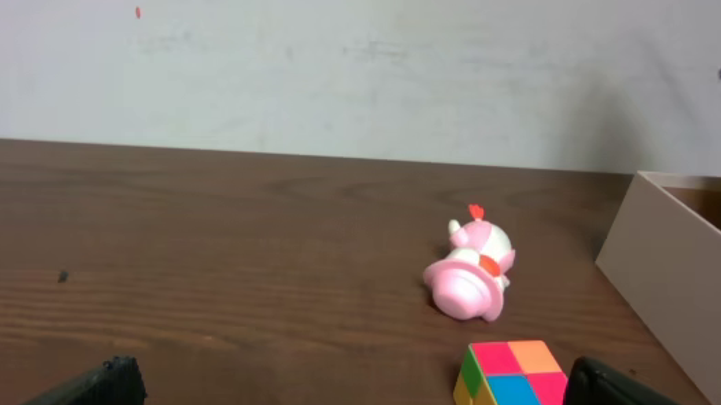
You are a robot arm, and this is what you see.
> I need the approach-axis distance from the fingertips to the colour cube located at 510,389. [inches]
4.3 inches
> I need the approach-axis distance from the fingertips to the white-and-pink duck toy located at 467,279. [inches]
8.5 inches
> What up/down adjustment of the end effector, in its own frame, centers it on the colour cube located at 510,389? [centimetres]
down 11.7 centimetres
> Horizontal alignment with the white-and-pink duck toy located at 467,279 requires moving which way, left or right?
right
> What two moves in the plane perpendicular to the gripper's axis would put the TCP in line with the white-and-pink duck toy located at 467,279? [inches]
right 3.6 inches and down 4.5 inches
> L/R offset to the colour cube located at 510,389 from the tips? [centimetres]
right 9.0 centimetres
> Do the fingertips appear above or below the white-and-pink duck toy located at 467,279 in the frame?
below
